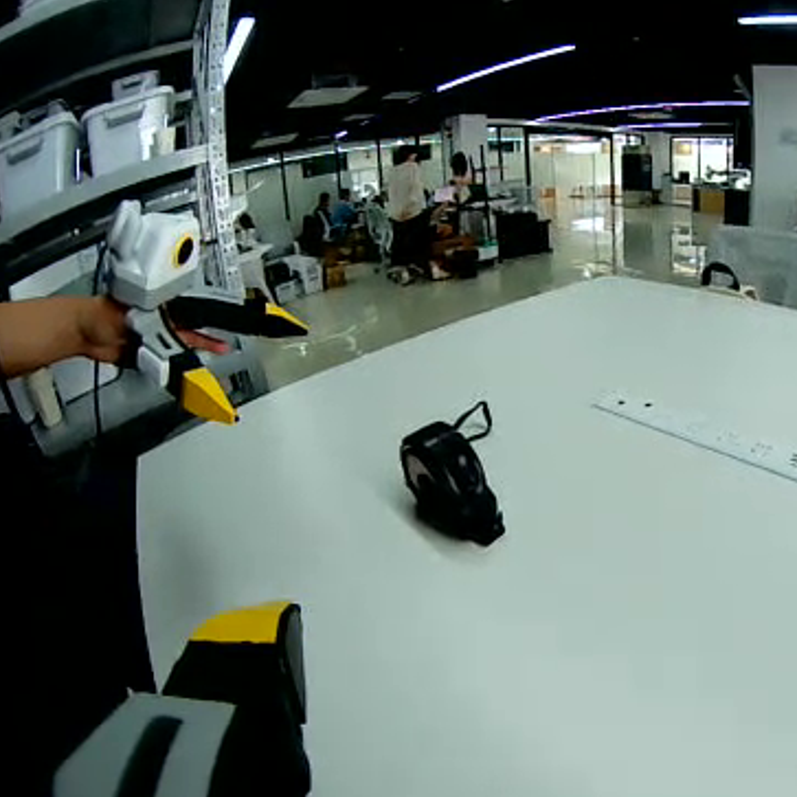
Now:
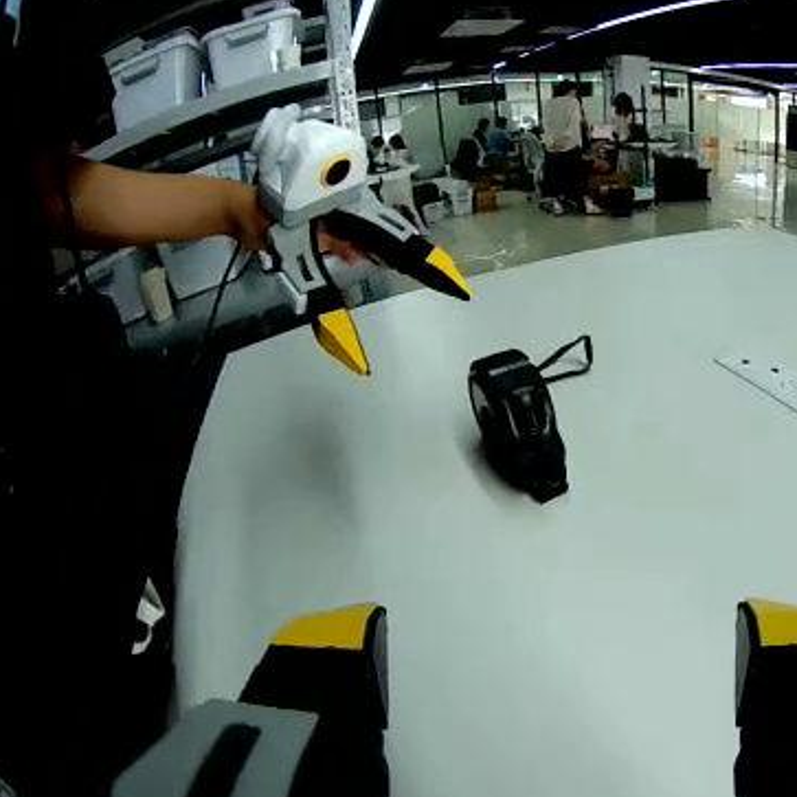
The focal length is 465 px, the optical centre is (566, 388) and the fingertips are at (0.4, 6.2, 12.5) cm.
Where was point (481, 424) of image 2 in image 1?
[416, 490]
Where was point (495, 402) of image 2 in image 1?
[434, 469]
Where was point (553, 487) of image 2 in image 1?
[494, 531]
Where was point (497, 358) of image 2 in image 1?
[426, 432]
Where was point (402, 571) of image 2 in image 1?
[365, 630]
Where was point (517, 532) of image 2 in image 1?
[464, 578]
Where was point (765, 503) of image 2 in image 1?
[665, 511]
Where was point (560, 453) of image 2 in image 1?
[493, 502]
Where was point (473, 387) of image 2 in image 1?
[407, 459]
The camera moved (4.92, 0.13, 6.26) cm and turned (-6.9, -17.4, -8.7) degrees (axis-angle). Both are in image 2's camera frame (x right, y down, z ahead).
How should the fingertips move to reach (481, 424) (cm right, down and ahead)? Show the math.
In image 1: (416, 490)
Lens distortion: too large to triangulate
Depth ~ 36.5 cm
Right of the camera = (x - centre x) * depth / focal length = (481 - 566) * 36.5 / 465 = -6.7 cm
Down from the camera = (y - centre y) * depth / focal length = (424 - 388) * 36.5 / 465 = 2.8 cm
From the fingertips = (right, down, depth) - fingertips = (-6.7, 2.8, 36.5) - (0.4, 6.2, 12.5) = (-7.1, -3.4, 24.0) cm
Between the fingers? no
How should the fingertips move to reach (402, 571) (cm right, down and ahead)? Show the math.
In image 1: (365, 630)
Lens distortion: too large to triangulate
Depth ~ 27.5 cm
Right of the camera ~ -10.7 cm
Down from the camera ~ 12.0 cm
From the fingertips = (right, down, depth) - fingertips = (-10.7, 12.0, 27.5) - (0.4, 6.2, 12.5) = (-11.1, 5.8, 15.0) cm
Between the fingers? no
